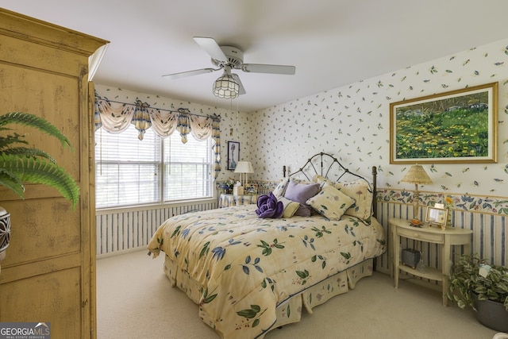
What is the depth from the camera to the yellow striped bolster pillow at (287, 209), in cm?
284.0
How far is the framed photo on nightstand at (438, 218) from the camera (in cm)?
243.0
